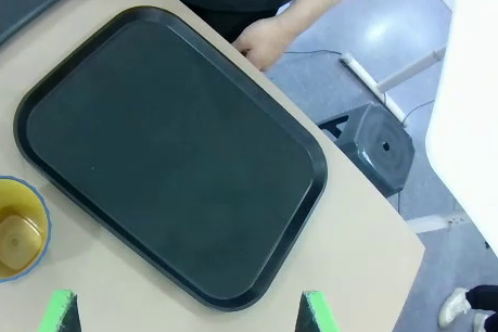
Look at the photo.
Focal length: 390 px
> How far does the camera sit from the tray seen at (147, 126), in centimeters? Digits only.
44.1
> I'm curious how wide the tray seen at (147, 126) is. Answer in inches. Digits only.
13.6
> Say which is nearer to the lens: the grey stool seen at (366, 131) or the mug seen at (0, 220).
mug
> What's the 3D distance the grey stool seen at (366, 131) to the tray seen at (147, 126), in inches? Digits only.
38.6
